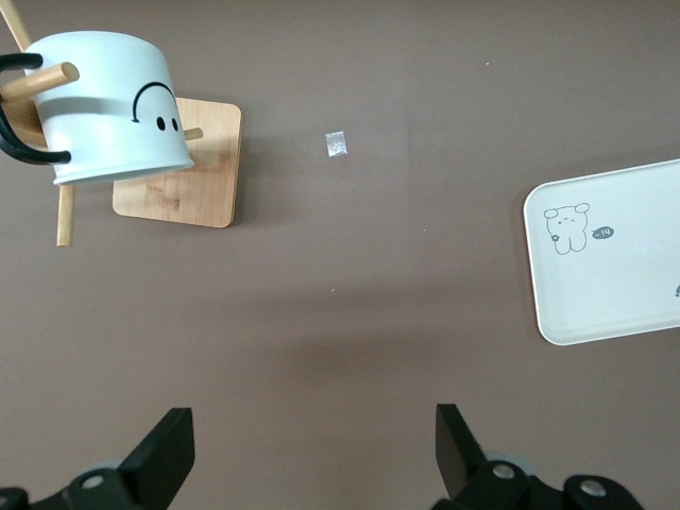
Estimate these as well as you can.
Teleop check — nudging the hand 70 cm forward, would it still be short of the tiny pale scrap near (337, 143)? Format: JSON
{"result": false}
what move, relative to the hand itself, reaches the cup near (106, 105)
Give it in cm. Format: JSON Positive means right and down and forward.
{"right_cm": -13.2, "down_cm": -14.7, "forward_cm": 9.4}
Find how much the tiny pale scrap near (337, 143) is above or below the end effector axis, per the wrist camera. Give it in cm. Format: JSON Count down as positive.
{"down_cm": -17.9}
